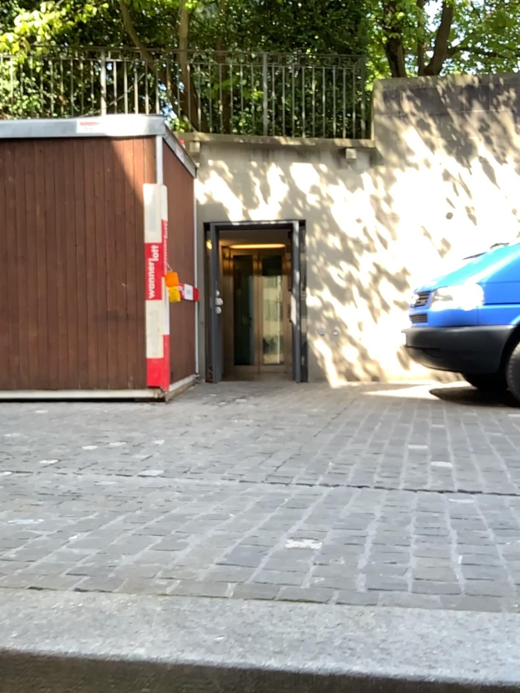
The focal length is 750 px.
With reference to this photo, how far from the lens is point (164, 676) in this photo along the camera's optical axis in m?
1.29

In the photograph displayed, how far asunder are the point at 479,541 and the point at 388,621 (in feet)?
2.36

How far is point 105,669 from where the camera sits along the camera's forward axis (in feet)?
4.29

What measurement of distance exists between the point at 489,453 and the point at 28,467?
7.31 feet

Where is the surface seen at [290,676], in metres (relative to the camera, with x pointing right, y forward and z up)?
(0.05, 1.24, -0.55)

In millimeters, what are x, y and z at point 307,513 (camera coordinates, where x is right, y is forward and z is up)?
(155, 2448, -544)

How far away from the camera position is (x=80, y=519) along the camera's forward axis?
2.32 m

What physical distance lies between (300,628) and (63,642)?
1.43ft

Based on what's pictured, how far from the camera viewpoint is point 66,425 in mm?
4855

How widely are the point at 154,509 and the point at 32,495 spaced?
0.55m

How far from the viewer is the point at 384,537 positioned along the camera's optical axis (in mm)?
2101

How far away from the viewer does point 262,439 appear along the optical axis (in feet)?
14.0

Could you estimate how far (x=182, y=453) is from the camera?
148 inches

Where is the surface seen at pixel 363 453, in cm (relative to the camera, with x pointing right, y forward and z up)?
(53, 384, -55)

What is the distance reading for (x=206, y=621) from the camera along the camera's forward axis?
4.69ft

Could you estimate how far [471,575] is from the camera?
171 centimetres
